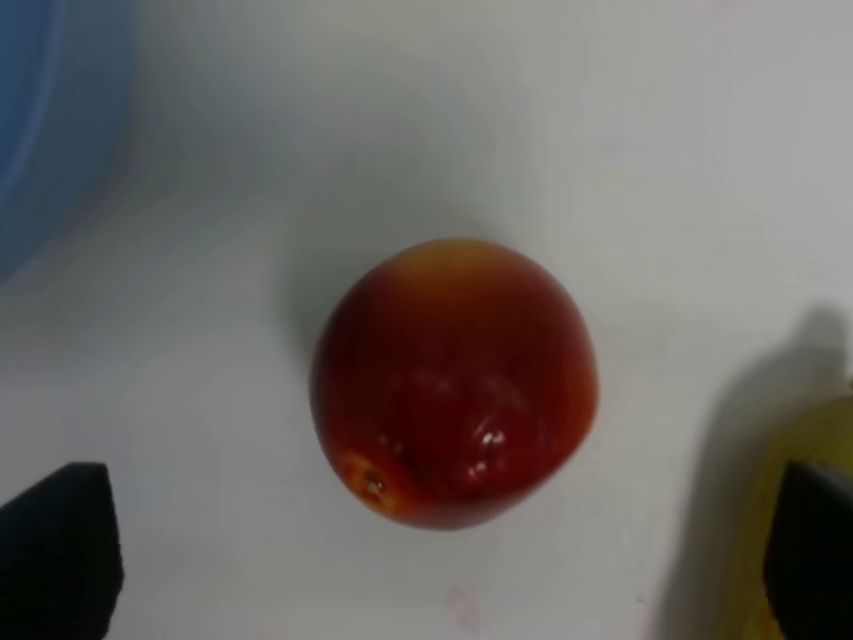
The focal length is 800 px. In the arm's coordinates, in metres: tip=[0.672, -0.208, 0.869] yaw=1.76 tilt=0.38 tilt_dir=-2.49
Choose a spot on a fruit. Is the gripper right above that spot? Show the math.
Fruit: at (453, 384)
Spot straight below the gripper: (491, 449)
Offset right in the picture ≈ -0.007 m
Offset up in the picture ≈ 0.015 m
Picture right, in the arm's axes = (cos(yaw), sin(yaw)) = (cos(1.76), sin(1.76)) = (-0.188, 0.982)
Picture up, in the arm's axes = (-sin(yaw), cos(yaw)) = (-0.982, -0.188)
Move = offset right × picture right + offset up × picture up = -0.007 × (-0.188, 0.982) + 0.015 × (-0.982, -0.188) = (-0.013, -0.010) m
Target = tip + move = (0.672, -0.208) + (-0.013, -0.010) = (0.659, -0.218) m
Distance to move = √((-0.013)² + (-0.010)²) = 0.016 m
Lined up (within 0.02 m)? 0.016 < 0.02, so yes
